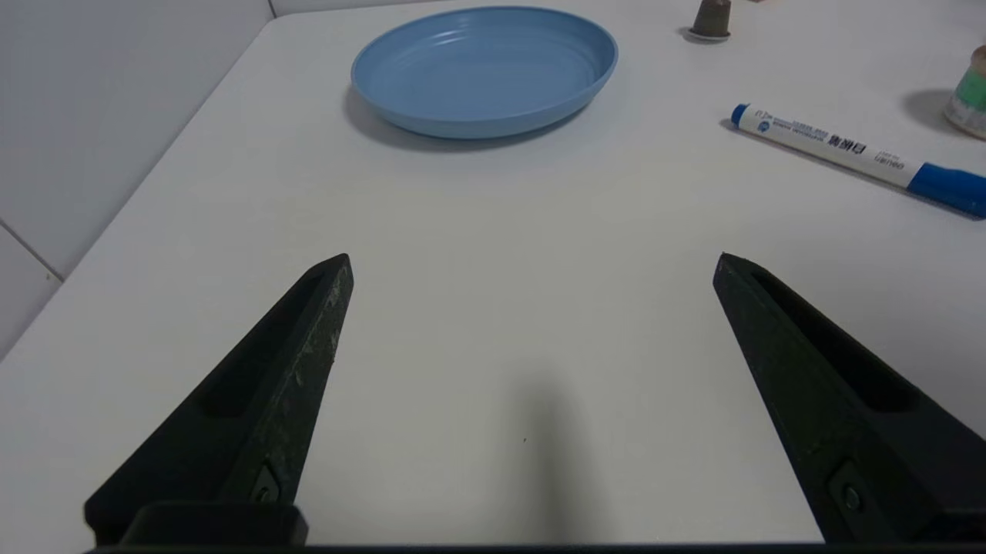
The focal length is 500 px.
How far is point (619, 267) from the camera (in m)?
0.248
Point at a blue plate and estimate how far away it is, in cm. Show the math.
Location: (484, 71)
Edge pixels: (351, 72), (611, 72)
Span in pixels = 611 - 351 = 260 px
Physical span ≈ 19.0 cm
Depth = focal length × physical span / span in pixels = 500 × 19.0 / 260 = 36.5 cm
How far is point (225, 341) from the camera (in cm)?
23.4
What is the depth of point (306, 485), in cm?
18.3
